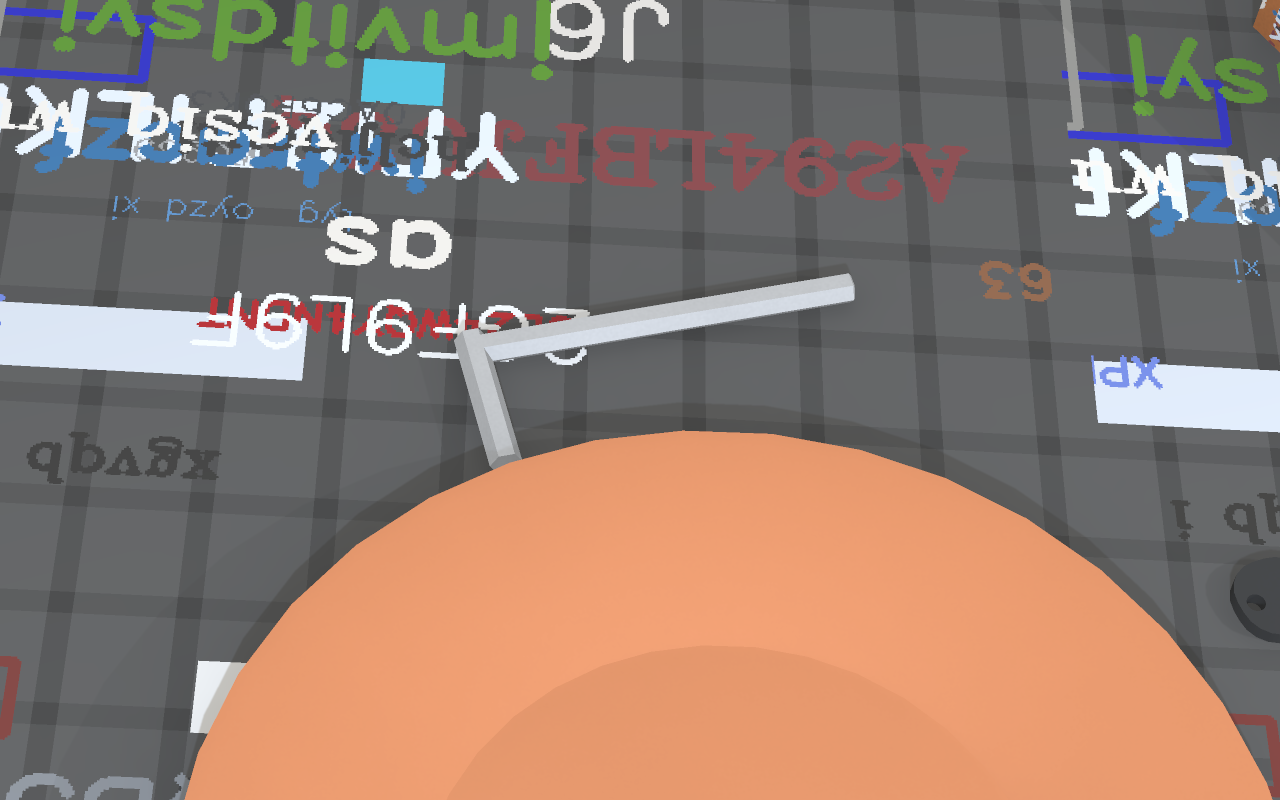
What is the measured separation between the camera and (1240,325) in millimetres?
641

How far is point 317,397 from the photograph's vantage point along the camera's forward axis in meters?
0.610

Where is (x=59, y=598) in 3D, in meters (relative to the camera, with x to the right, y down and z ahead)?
(-0.116, 0.040, 0.576)

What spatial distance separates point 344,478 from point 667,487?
0.221 ft

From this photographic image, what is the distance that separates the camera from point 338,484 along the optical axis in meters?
0.597

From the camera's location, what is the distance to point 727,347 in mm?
626

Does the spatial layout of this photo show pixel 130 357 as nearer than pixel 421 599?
No

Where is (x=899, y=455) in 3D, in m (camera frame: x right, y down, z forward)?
(0.055, 0.012, 0.613)

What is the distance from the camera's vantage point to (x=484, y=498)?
582 millimetres

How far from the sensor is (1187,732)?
564 millimetres

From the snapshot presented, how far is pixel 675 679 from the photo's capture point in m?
0.572

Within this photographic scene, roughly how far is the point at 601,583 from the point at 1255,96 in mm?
214

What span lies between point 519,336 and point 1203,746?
0.546 feet

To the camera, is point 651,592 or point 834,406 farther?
point 834,406

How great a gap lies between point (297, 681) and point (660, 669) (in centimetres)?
7.2

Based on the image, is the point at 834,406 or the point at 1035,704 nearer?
the point at 1035,704

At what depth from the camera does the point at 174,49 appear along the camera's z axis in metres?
0.663

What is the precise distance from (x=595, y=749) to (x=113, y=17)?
0.721 ft

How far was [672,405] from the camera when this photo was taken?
0.616 m

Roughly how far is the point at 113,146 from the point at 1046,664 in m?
0.237

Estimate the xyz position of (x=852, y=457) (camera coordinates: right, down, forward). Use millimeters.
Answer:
(44, 12, 594)
